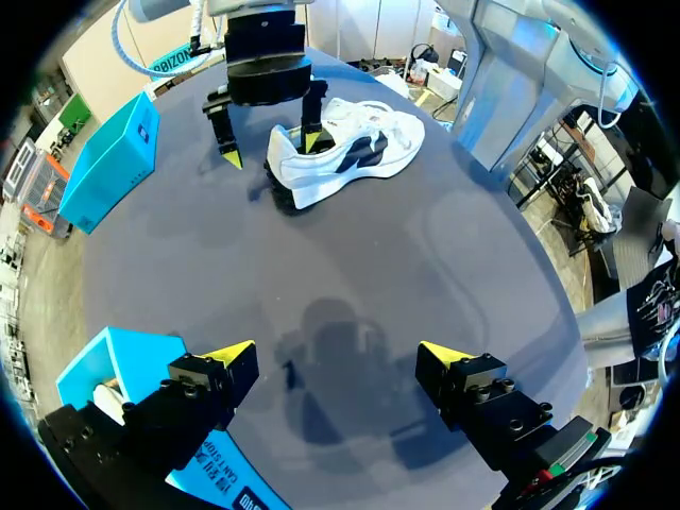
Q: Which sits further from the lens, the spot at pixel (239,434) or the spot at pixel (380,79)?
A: Between the spot at pixel (380,79) and the spot at pixel (239,434), the greater distance from the camera belongs to the spot at pixel (380,79).
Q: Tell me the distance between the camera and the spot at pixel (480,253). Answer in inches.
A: Along the camera's viewing axis, the spot at pixel (480,253) is 12.2 in out.
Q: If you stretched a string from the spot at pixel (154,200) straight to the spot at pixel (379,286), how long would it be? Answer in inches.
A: The segment joining the spot at pixel (154,200) and the spot at pixel (379,286) has a length of 18.7 in.
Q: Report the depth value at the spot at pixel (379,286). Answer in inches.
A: The spot at pixel (379,286) lies at roughly 11.6 in from the camera.
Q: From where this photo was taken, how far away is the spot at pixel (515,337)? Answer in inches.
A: The depth of the spot at pixel (515,337) is 10.4 in.
